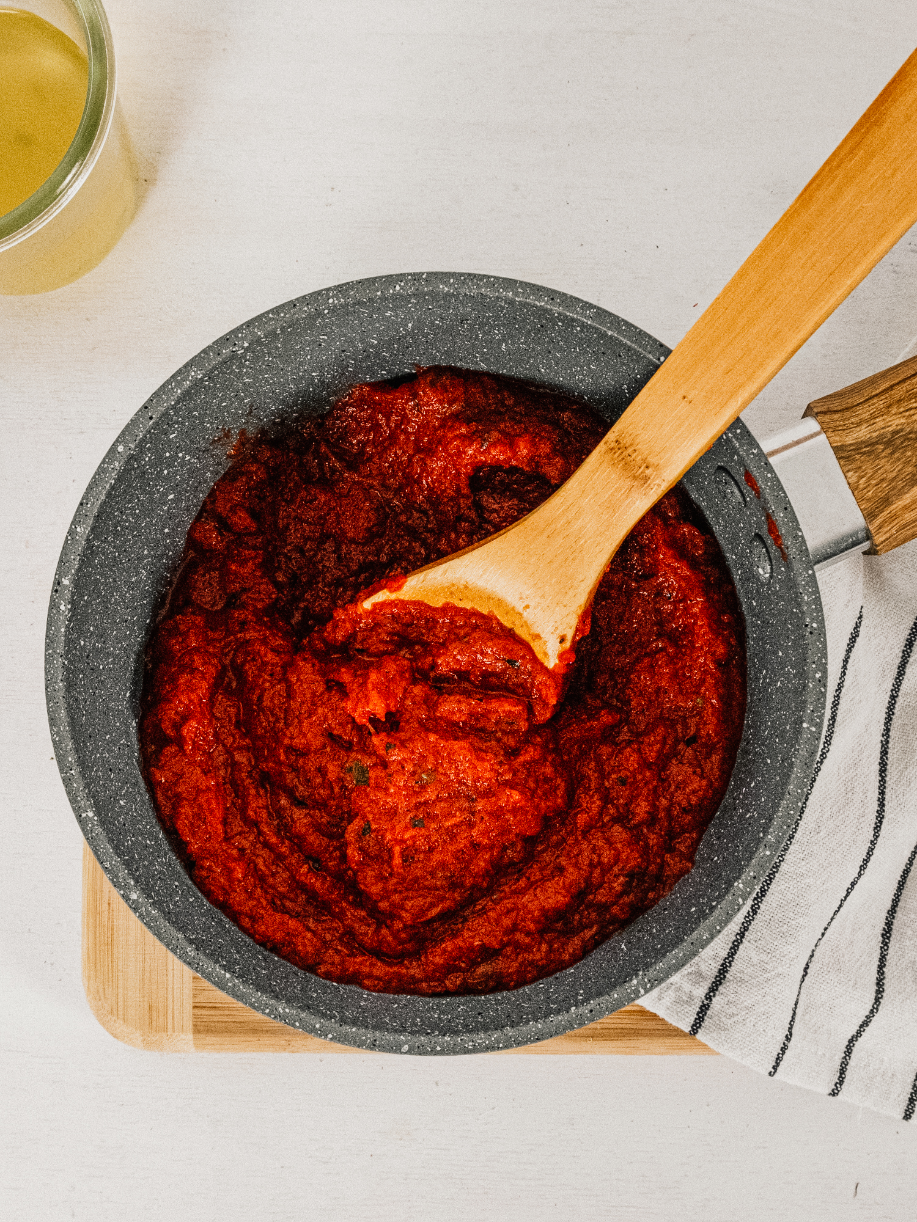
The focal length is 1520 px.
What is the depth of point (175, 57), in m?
0.42
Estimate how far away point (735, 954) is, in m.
0.39
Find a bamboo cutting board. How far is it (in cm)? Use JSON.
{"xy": [230, 1025], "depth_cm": 39.4}
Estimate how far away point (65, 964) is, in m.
0.42
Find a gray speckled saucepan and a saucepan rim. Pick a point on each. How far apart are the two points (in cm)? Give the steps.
Gray speckled saucepan: at (149, 553), depth ≈ 36.5 cm
Saucepan rim: at (436, 1012), depth ≈ 34.4 cm
Gap across the image ≈ 12.6 cm
Depth gap = 36.5 - 34.4 = 2.1 cm
Straight-line distance = √(gap across the image² + depth gap²) = √(12.6² + 2.1²) = 12.8 cm
